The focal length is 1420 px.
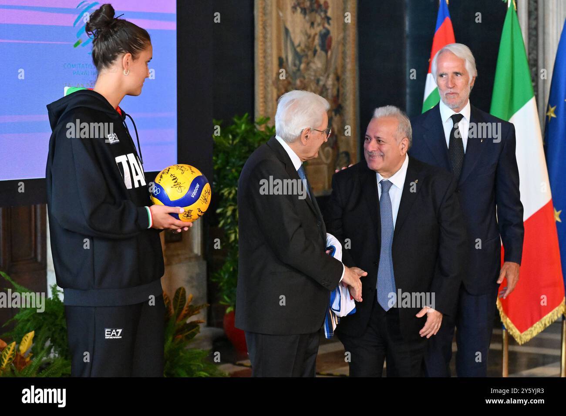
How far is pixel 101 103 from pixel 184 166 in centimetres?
54

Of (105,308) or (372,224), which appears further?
(372,224)

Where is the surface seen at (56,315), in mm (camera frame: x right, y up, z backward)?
(-1188, -563, -7441)

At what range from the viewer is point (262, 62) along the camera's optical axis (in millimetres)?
11766

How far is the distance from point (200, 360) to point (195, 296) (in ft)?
10.1

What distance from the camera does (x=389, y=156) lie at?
19.7 feet

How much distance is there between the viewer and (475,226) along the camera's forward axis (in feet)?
22.5

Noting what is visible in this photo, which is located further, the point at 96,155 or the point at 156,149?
the point at 156,149

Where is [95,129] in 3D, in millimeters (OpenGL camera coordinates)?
(-639, 269, -4824)

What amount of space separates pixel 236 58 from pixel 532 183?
323 centimetres

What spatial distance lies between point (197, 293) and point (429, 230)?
209 inches

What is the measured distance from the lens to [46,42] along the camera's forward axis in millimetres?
7090

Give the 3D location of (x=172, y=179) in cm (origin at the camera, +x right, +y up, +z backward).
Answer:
(-41, 10, -521)

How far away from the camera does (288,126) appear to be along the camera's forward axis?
18.3 feet

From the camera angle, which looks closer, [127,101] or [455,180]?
[455,180]

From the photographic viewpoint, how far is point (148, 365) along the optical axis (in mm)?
5281

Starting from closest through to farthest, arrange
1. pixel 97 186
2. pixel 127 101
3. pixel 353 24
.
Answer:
pixel 97 186 < pixel 127 101 < pixel 353 24

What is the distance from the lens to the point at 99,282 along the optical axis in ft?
16.1

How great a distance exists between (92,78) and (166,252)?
3.51 meters

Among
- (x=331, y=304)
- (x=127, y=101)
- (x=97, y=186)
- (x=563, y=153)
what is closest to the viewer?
(x=97, y=186)

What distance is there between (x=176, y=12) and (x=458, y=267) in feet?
9.95

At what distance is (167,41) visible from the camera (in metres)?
8.33

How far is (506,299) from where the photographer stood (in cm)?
939
